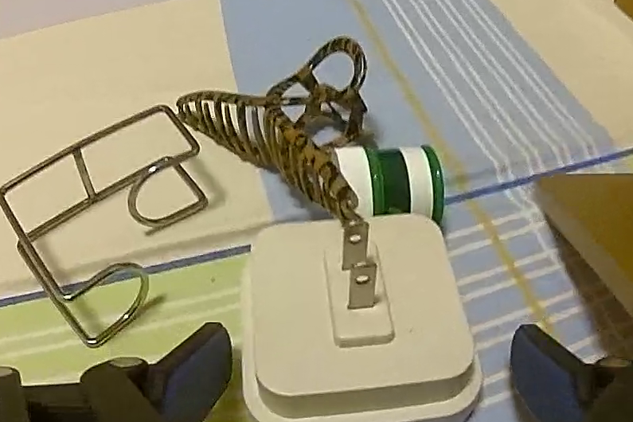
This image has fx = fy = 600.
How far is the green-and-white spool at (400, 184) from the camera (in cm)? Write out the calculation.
Physical span ~ 3.0 cm
Opposite edges: (351, 185), (443, 184)
Span in pixels = sqrt((443 - 351)**2 + (185 - 184)**2) = 92 px
Depth = focal length * physical span / span in pixels = 600 * 3.0 / 92 = 19.6 cm
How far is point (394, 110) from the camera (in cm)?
24.7
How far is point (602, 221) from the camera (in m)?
0.17
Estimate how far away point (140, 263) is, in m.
0.19
